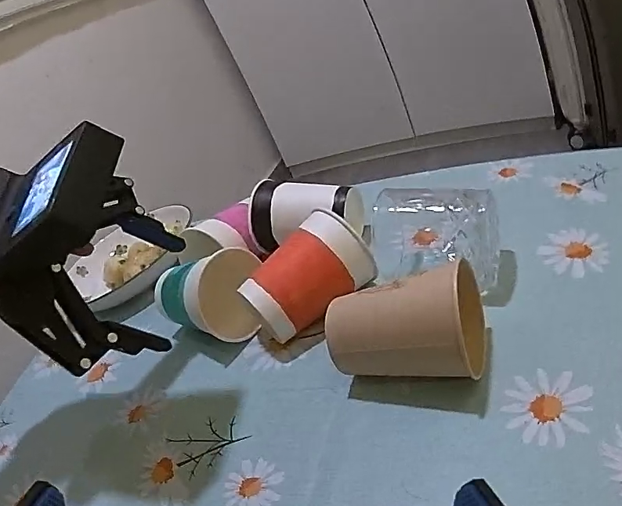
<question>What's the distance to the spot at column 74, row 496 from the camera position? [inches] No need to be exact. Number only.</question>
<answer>12</answer>
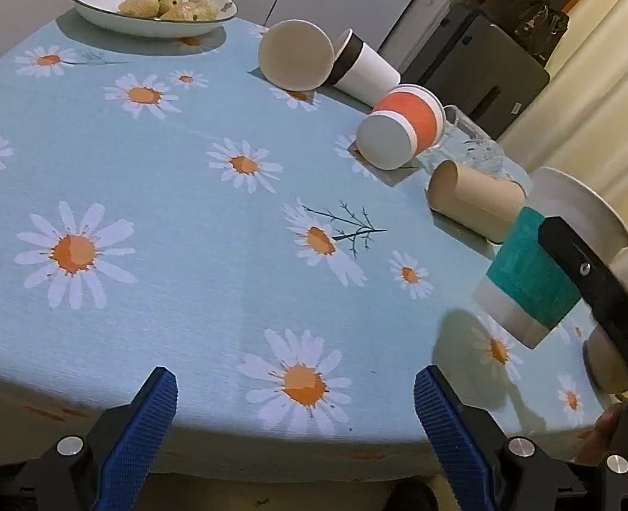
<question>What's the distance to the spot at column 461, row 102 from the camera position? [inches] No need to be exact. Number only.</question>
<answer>45</answer>
